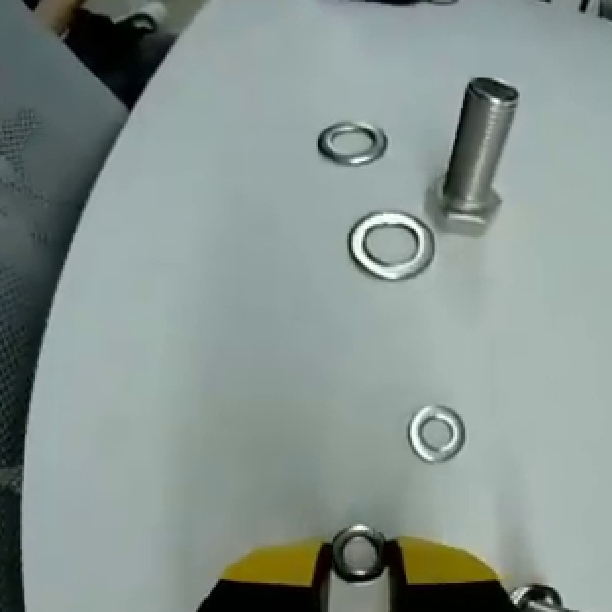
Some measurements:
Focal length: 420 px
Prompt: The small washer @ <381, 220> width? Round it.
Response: I'd say 3 cm.

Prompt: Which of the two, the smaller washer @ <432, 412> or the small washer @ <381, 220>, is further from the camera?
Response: the small washer

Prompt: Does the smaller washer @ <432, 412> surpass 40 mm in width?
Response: Nope

